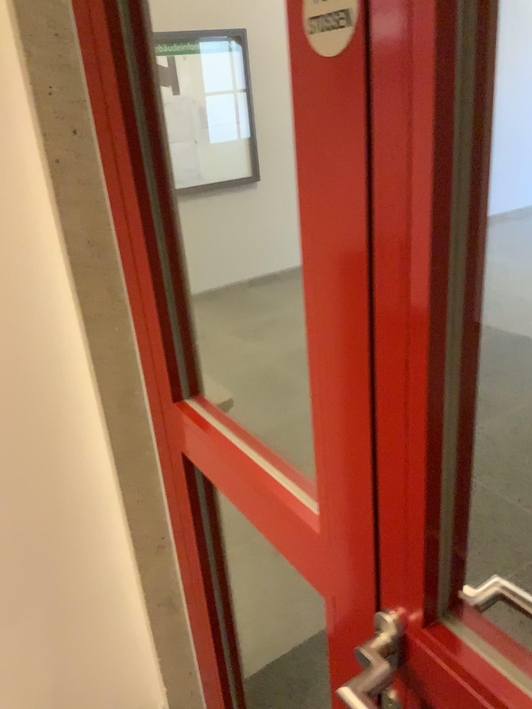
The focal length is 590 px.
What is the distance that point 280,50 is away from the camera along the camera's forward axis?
3.84ft

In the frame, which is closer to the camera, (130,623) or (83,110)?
(83,110)

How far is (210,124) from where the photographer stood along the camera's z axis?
46.7 inches

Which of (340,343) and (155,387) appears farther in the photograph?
(155,387)

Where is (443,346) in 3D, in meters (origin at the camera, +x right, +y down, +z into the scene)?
(0.14, 0.00, 0.45)

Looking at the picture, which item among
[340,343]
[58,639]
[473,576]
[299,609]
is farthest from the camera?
[473,576]

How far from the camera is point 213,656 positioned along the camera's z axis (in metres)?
1.25

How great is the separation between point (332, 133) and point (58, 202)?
661 mm

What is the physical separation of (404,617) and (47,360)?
846 millimetres

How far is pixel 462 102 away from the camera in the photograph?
15.1 inches

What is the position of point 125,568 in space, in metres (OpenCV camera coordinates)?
(-0.33, 0.52, 1.38)

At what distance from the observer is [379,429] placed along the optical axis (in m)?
0.48

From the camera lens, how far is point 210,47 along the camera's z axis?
112cm

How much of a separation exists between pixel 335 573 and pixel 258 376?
31.8 inches

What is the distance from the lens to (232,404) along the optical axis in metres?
1.43

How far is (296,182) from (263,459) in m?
0.42

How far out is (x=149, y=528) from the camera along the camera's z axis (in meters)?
1.22

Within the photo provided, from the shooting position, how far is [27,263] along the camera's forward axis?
1.07 m

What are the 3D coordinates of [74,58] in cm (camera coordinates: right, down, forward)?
(-28, -43, 88)

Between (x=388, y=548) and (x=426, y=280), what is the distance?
9.6 inches

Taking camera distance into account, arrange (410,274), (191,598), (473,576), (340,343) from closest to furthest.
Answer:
1. (410,274)
2. (340,343)
3. (191,598)
4. (473,576)

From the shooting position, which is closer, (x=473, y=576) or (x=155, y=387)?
(x=155, y=387)

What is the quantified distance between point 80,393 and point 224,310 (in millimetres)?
360
